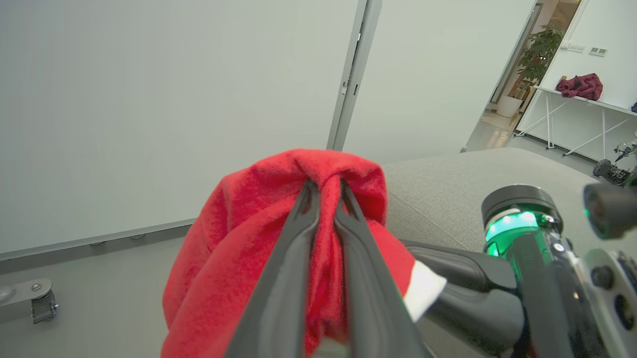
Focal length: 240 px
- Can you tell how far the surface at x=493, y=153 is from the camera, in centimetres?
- Depth: 88.3 centimetres.
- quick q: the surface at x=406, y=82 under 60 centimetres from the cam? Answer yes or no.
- no
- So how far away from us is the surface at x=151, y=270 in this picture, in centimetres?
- Maybe 60.7 centimetres.
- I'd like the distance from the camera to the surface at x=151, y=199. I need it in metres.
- It's roughly 0.596 metres from the lens.
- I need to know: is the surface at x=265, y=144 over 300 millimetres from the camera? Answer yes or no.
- yes
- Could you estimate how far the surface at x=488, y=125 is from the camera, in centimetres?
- About 390.0 centimetres.
